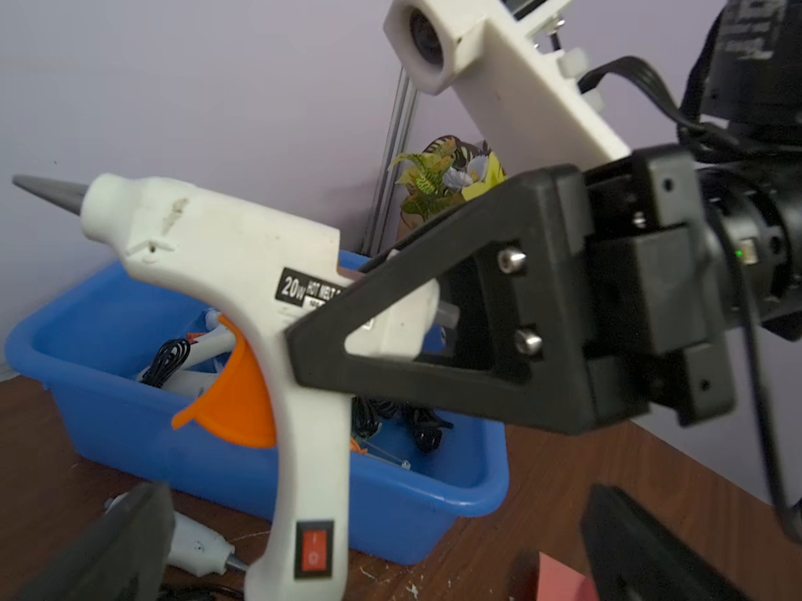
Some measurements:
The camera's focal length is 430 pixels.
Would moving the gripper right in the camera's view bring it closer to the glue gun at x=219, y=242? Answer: No
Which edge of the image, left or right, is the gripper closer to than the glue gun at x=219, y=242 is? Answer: Right
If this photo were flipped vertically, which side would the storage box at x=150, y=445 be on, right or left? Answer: Left
